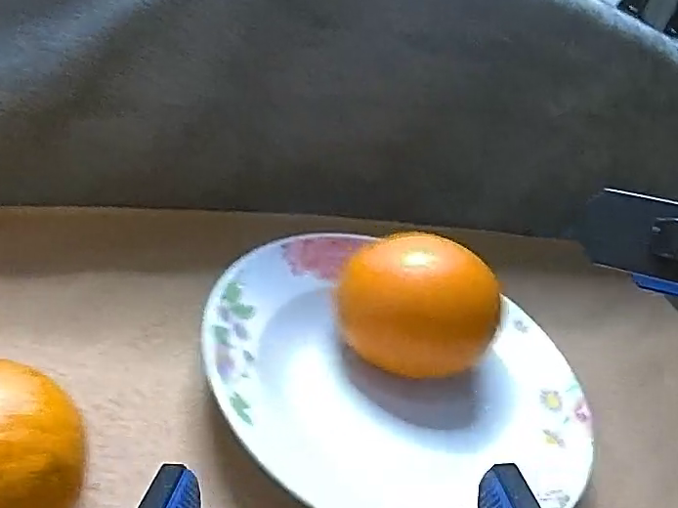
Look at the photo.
How far should the jaws open to grab the smooth orange near (419, 304) in meters?
0.074
At what distance from the camera does the floral plate near (392, 458) appear in meters?
0.243
i need the depth for the smooth orange near (419, 304)
Report lengths in meters.
0.252
